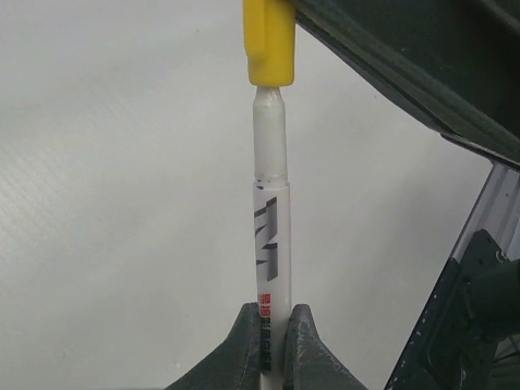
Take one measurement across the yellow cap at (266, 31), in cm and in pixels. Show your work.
Physical size ≈ 1.1 cm
Edges: (245, 32), (295, 30)
Apparent size = √((295 - 245)² + (32 - 30)²) = 50 px
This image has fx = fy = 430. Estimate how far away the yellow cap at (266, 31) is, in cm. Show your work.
Distance from the camera = focal length × physical size / apparent size = 430 × 1.1 / 50 = 9.5 cm
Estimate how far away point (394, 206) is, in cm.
40.1
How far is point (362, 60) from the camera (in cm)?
10.1
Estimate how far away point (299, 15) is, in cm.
9.5
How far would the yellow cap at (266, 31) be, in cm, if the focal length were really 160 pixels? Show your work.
Distance from the camera = focal length × physical size / apparent size = 160 × 1.1 / 50 = 3.5 cm
